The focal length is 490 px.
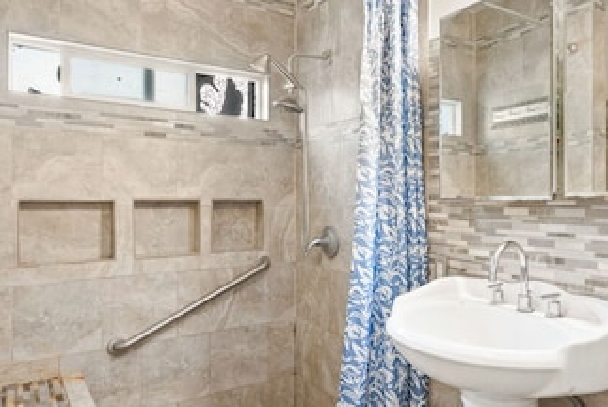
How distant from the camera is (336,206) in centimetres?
245

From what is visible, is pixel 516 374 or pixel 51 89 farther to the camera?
pixel 51 89

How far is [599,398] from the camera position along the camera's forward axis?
4.18 feet

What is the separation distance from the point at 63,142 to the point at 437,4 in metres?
1.67

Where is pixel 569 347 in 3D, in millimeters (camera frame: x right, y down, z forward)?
(588, 319, 999)

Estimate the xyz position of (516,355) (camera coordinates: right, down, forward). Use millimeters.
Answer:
(470, 333, 1013)

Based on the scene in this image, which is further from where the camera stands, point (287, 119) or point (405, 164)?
point (287, 119)

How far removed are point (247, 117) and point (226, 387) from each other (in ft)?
4.60

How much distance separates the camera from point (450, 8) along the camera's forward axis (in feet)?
5.87

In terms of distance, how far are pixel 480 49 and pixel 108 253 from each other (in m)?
1.87

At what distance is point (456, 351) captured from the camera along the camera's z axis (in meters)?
1.07

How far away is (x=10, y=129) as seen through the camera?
7.42 ft

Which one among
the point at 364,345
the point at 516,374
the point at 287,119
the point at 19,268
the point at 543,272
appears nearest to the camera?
the point at 516,374

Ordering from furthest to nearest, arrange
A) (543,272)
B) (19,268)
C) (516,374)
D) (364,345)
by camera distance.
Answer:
(19,268) > (364,345) > (543,272) > (516,374)

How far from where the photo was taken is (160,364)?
8.23 ft

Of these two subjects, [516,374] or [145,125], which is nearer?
[516,374]

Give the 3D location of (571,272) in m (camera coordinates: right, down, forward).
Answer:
(0.81, 0.21, 1.36)

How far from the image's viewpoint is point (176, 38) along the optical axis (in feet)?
8.34

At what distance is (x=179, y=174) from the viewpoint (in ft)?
8.32

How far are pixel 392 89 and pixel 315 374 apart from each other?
1541mm

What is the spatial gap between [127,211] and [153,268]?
29 centimetres

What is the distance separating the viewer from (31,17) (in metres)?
2.30

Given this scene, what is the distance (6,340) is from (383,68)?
1.87 meters
